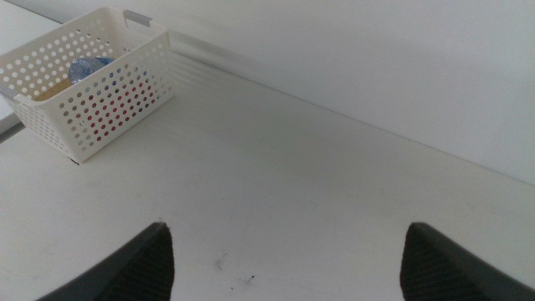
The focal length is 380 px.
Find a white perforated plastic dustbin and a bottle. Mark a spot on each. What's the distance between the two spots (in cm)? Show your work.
White perforated plastic dustbin: pixel (84, 116), depth ≈ 59.7 cm
Bottle: pixel (86, 65), depth ≈ 64.7 cm
Difference in the image plane ≈ 9.4 cm
Depth difference = 64.7 − 59.7 = 5.0 cm
Total distance = √(difference in the image plane² + depth difference²) = √(9.4² + 5.0²) = 10.6 cm
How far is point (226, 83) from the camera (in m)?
0.799
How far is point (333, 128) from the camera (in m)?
0.700
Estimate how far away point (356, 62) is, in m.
0.642
